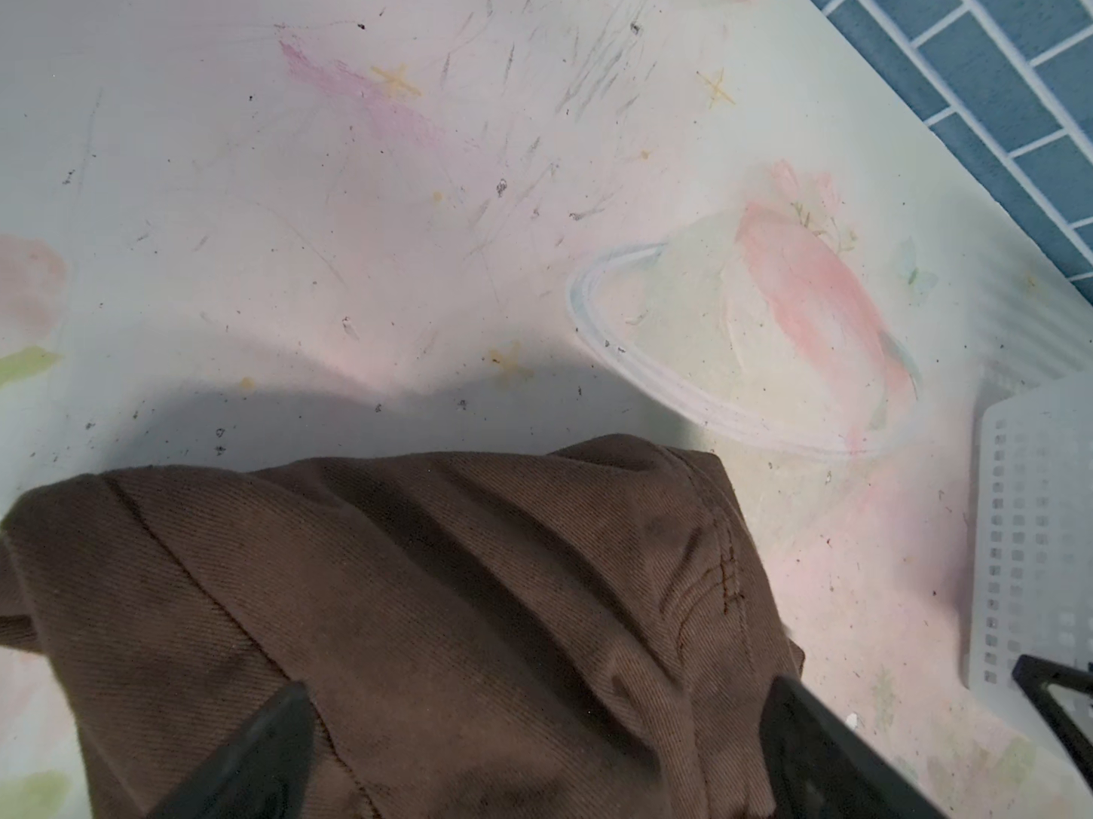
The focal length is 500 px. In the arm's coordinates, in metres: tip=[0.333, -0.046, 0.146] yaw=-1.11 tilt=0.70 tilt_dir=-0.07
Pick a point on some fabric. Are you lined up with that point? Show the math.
Fabric: pixel (521, 619)
Going straight down, the gripper lands at: (446, 608)
Gap right in the image ≈ 0.026 m
Gap up in the image ≈ -0.006 m
Image right, in the arm's axes = (cos(yaw), sin(yaw)) = (cos(-1.11), sin(-1.11)) = (0.445, -0.896)
Image up, in the arm's axes = (-sin(yaw), cos(yaw)) = (0.896, 0.445)
Move = gap right · image right + gap up · image up = 0.026 · (0.445, -0.896) + (-0.006) · (0.896, 0.445) = (0.006, -0.026) m
Goal = tip + move = (0.333, -0.046) + (0.006, -0.026) = (0.339, -0.072) m
Length of the move = √(0.006² + (-0.026)²) = 0.027 m
Lined up (within 0.02 m)? 0.027 ≥ 0.02, so no
